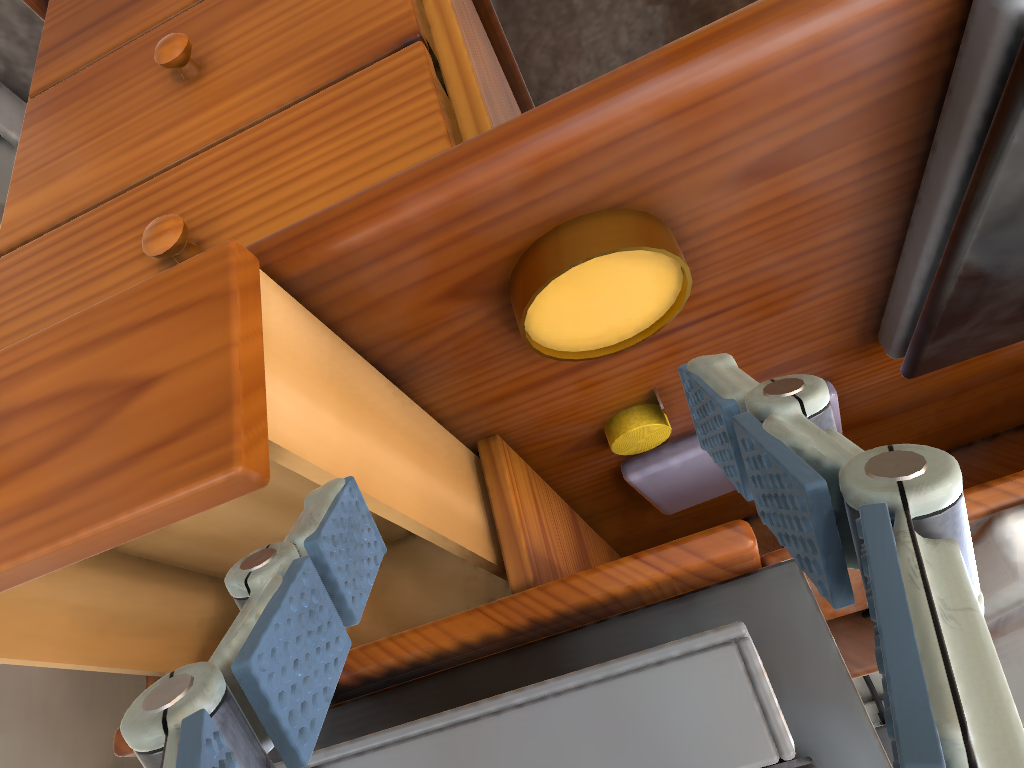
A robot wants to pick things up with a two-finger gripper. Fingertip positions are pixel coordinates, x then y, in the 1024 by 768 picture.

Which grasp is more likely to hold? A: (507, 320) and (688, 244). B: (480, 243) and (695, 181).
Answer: A

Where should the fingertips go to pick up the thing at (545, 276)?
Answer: [[504, 315], [688, 241]]

